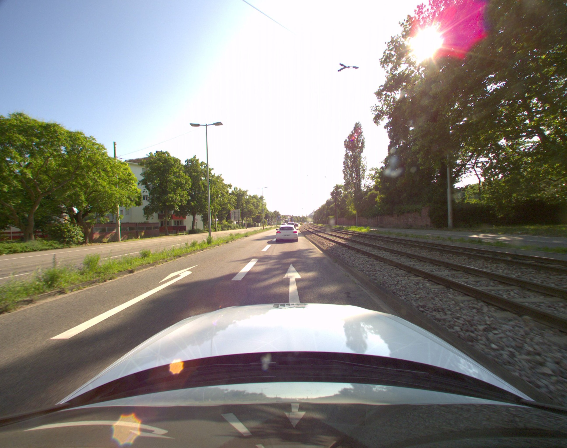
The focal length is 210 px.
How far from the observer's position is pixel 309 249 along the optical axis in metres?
11.4

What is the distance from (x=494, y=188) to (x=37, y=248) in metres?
36.2

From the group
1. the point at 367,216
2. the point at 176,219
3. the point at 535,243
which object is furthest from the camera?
the point at 176,219

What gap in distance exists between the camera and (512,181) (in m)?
14.8

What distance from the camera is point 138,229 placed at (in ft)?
96.6

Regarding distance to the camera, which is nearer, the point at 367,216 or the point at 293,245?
the point at 293,245

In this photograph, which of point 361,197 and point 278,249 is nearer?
point 278,249

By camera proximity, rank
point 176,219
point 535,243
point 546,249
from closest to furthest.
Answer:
point 546,249 < point 535,243 < point 176,219

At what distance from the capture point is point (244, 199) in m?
73.4

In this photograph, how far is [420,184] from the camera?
23.7 meters

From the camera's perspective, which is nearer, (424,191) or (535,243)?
(535,243)

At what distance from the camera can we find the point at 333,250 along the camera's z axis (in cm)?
997

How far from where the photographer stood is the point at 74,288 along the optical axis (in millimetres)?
4969

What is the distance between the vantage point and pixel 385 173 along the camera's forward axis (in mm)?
29482

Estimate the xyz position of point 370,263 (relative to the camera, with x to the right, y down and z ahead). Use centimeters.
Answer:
(262, 127, 669)

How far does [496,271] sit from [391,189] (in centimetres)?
2656

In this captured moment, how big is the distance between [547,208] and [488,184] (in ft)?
17.5

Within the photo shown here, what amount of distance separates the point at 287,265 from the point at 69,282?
18.2 feet

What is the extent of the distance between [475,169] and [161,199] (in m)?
41.0

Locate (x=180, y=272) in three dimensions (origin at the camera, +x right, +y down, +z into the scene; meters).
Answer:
(-3.31, 1.50, 6.57)

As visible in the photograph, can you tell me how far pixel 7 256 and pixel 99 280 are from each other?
13.1 metres

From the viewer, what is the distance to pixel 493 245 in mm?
8908

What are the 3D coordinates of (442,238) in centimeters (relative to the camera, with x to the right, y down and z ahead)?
(885, 90, 1211)
